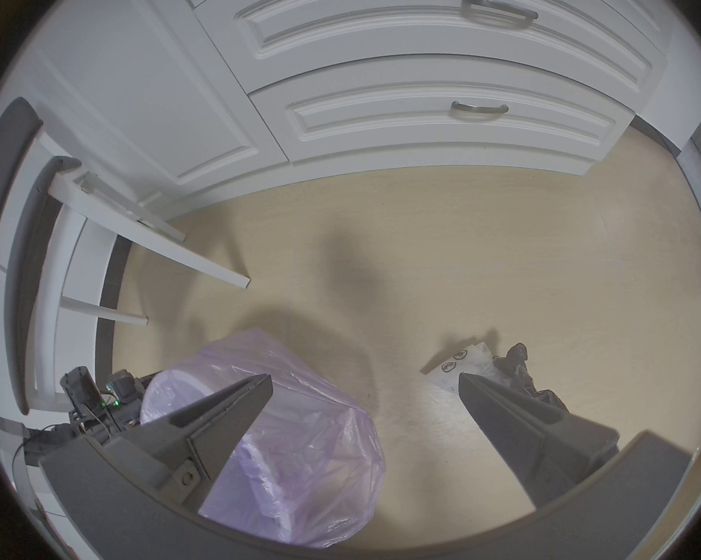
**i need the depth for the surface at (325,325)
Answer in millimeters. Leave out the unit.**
387

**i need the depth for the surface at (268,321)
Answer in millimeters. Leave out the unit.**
417

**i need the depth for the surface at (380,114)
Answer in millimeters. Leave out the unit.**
303

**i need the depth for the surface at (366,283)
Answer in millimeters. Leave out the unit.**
389

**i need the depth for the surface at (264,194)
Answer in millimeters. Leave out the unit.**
527

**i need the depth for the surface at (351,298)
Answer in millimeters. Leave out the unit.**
389

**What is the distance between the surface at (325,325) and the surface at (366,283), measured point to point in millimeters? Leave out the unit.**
113

